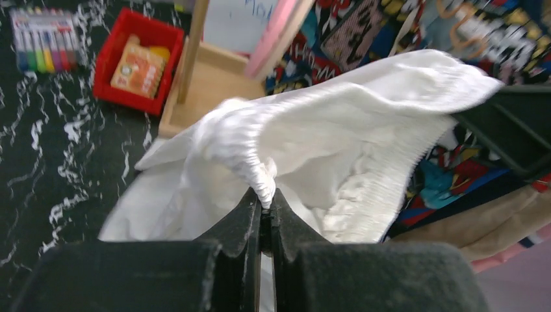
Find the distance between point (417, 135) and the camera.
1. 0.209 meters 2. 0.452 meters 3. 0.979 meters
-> 1. 0.209 meters
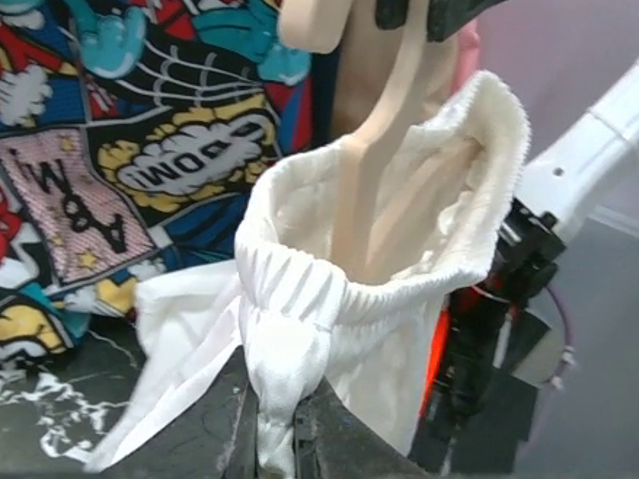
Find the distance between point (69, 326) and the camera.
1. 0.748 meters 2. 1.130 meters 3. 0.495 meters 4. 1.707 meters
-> 3. 0.495 meters
